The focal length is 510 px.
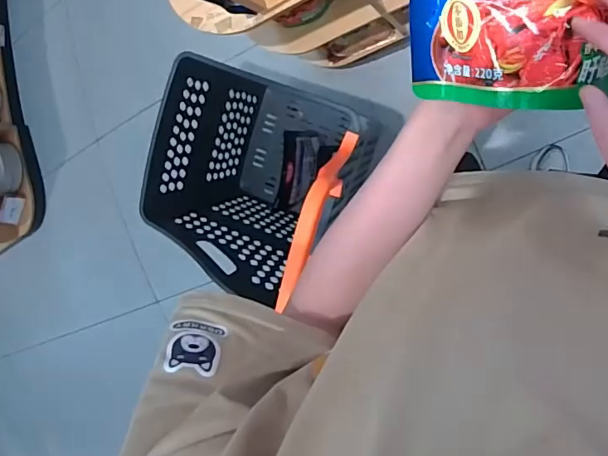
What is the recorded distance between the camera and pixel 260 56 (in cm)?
156.0

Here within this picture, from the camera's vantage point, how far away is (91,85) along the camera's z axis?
71.79 inches

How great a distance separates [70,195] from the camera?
1.959 m

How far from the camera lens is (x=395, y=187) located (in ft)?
1.183

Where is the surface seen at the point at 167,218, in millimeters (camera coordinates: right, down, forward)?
(-321, -13, 1164)

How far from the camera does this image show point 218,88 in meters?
1.200

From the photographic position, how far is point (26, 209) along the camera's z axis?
6.587ft

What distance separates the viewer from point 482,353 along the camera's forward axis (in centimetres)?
22.2

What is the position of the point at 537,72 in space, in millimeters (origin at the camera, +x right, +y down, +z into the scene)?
(127, -86, 251)

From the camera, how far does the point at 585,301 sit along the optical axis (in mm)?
250

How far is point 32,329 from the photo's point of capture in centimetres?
233.8

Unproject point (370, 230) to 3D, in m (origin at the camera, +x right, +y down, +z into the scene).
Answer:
(0.049, 0.002, 0.375)
